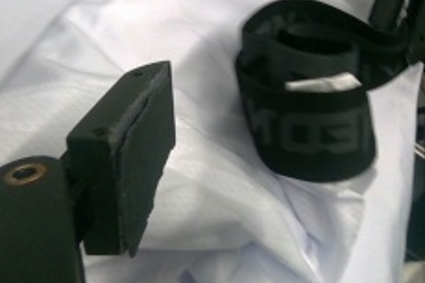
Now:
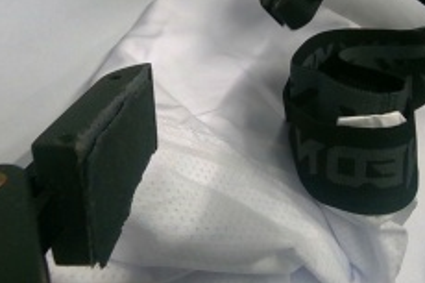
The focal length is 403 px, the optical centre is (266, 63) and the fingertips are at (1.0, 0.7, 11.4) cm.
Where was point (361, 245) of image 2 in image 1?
[318, 214]
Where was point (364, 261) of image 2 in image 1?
[322, 231]
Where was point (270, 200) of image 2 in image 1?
[220, 173]
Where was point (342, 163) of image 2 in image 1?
[296, 131]
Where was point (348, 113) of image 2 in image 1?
[298, 78]
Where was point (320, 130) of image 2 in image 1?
[272, 97]
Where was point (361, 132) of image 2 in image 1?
[313, 97]
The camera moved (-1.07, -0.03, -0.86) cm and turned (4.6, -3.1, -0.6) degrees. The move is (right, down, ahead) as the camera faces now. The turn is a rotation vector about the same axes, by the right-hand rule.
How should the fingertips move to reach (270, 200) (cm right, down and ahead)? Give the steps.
In image 1: (220, 173)
Lens distortion: small
Without the rotation = (220, 173) rotated by (-4.6, 3.1, 0.6) degrees = (240, 208)
Parallax in x = 240 − 270 = -30 px
Pixels from centre = 240 − 266 = -26 px
Depth = (focal length × move right − pixels from centre × move ahead) / parallax = (403 × (-1.07) − (-26) × (-0.86)) / (-30) = (-431.21 − 22.36) / (-30) = -453.57 / (-30) = 15.1 cm
Right of the camera = (x − centre x) × depth / focal length = (270 − 266) × 15.1 / 403 = 0.1 cm
Down from the camera = (y − centre y) × depth / focal length = (200 − 63) × 15.1 / 403 = 5.1 cm
Offset = (right, down, depth) − fingertips = (0.1, 5.1, 15.1) − (1.0, 0.7, 11.4) = (-0.9, 4.4, 3.7) cm
Between the fingers? no
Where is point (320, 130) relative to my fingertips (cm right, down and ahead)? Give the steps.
In image 1: (272, 97)
Lens distortion: small
Without the rotation = (272, 97) rotated by (-4.6, 3.1, 0.6) degrees = (293, 130)
Parallax in x = 293 − 320 = -27 px
Pixels from centre = 293 − 266 = 27 px
Depth = (focal length × move right − pixels from centre × move ahead) / parallax = (403 × (-1.07) − 27 × (-0.86)) / (-27) = (-431.21 − (-23.22)) / (-27) = -407.99 / (-27) = 15.1 cm
Right of the camera = (x − centre x) × depth / focal length = (320 − 266) × 15.1 / 403 = 2.0 cm
Down from the camera = (y − centre y) × depth / focal length = (130 − 63) × 15.1 / 403 = 2.5 cm
Offset = (right, down, depth) − fingertips = (2.0, 2.5, 15.1) − (1.0, 0.7, 11.4) = (1.0, 1.8, 3.7) cm
Between the fingers? no
